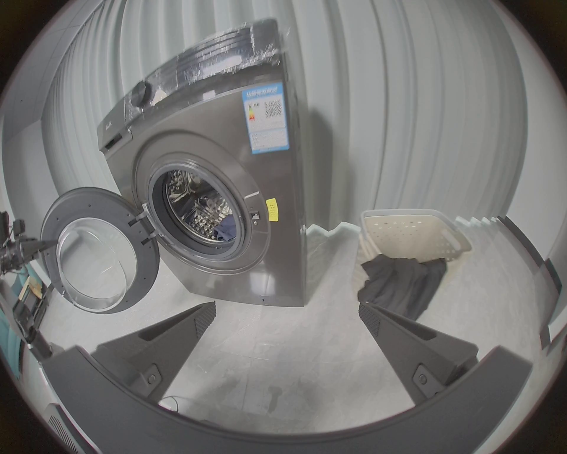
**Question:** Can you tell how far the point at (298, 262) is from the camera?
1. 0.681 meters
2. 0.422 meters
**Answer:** 2.

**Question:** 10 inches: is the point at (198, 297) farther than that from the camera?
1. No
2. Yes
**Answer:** 2.

